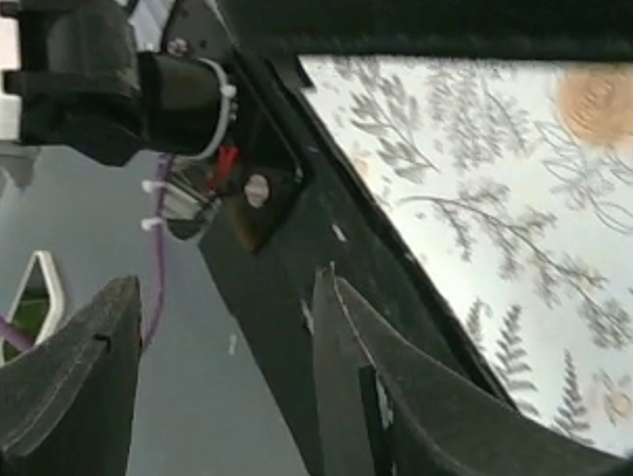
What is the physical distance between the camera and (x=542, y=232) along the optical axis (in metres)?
0.342

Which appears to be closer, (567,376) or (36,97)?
(567,376)

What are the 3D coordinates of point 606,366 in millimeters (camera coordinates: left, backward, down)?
(-107, -319, 47)

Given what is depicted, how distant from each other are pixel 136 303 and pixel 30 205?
0.729m

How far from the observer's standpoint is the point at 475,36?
3.90 inches

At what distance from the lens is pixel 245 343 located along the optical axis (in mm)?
501

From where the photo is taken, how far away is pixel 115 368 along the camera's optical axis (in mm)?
111

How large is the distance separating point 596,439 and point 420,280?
10.9 centimetres

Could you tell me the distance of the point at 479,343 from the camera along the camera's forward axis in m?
0.364

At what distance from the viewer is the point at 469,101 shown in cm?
37.5

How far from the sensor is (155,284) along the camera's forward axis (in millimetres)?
592

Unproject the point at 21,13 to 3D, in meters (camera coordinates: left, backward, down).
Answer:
(0.158, -0.422, -0.121)

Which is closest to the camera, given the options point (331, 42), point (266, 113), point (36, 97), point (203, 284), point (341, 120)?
point (331, 42)

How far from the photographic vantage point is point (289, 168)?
0.470m

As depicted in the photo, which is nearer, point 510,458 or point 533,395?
point 510,458

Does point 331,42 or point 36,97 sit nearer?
point 331,42

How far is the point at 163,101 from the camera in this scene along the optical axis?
1.566 feet

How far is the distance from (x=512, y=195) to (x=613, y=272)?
55 mm

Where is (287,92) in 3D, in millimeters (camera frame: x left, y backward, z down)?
(18, -483, -86)

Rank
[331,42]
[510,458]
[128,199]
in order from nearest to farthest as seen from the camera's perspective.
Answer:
[510,458] < [331,42] < [128,199]

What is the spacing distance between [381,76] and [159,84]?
0.451 feet

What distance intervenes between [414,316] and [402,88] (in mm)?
111

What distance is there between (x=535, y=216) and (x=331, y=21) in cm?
24.9
